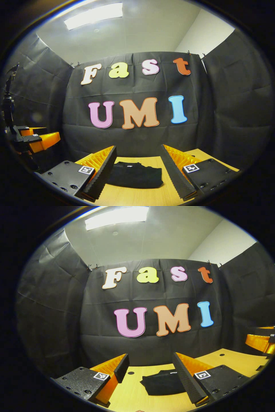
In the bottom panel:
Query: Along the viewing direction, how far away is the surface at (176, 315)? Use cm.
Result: 73.8
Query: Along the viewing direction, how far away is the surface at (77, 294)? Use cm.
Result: 78.1
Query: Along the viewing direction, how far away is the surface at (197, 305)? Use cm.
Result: 73.6
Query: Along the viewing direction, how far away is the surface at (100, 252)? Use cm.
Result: 166.9
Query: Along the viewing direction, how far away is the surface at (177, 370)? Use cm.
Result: 9.0
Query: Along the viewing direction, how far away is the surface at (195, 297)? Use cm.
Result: 76.0
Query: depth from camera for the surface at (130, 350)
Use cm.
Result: 71.1
